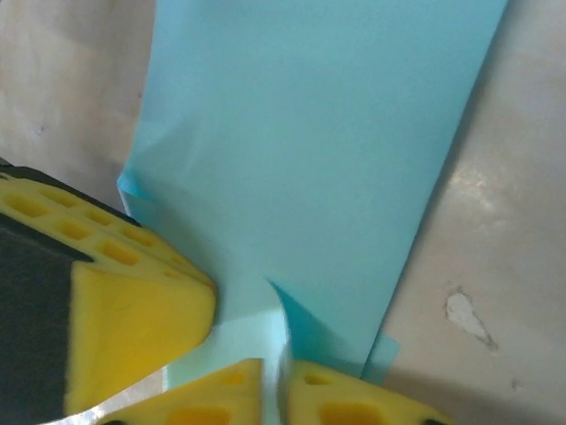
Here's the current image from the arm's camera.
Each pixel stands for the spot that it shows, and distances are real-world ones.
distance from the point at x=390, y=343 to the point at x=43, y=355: 7 cm
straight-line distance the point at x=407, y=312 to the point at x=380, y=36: 6 cm
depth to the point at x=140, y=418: 6 cm
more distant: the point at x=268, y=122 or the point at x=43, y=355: The point at x=268, y=122
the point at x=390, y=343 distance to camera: 8 cm
